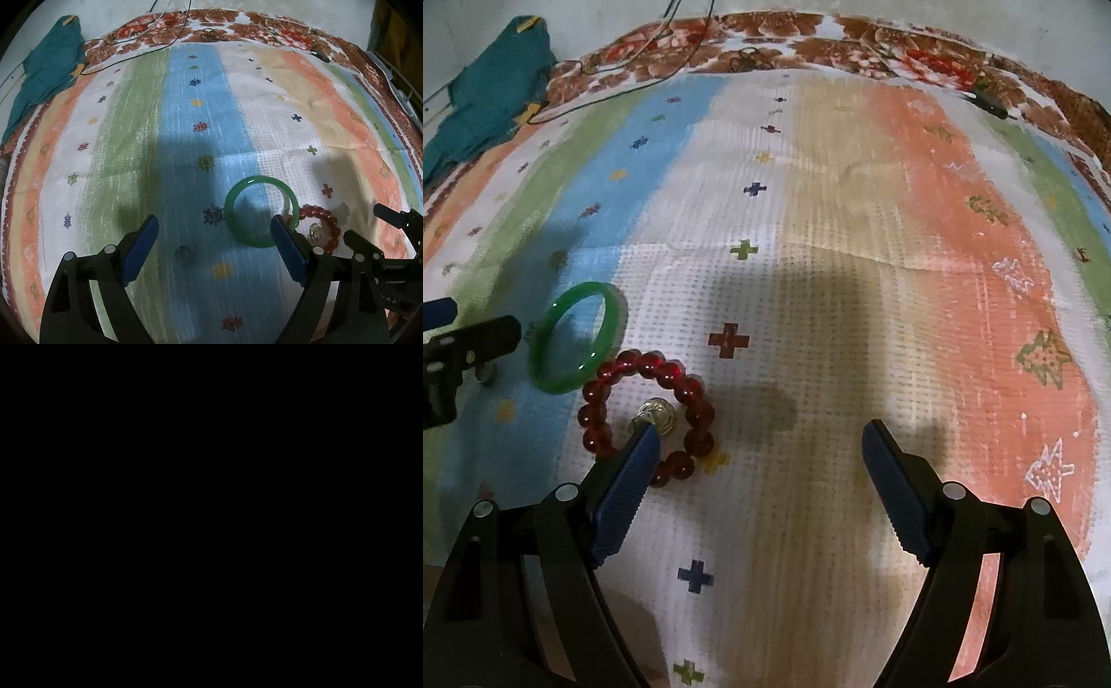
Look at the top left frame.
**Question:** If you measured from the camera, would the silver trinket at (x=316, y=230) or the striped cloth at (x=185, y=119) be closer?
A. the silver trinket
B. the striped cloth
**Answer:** A. the silver trinket

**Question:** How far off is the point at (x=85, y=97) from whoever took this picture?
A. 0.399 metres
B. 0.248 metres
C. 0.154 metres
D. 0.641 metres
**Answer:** B. 0.248 metres

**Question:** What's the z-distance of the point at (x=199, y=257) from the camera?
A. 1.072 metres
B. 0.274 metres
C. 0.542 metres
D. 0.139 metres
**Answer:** D. 0.139 metres

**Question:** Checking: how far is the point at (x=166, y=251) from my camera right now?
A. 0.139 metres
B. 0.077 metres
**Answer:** A. 0.139 metres

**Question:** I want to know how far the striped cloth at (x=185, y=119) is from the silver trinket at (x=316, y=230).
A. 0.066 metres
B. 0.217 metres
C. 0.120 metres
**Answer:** B. 0.217 metres

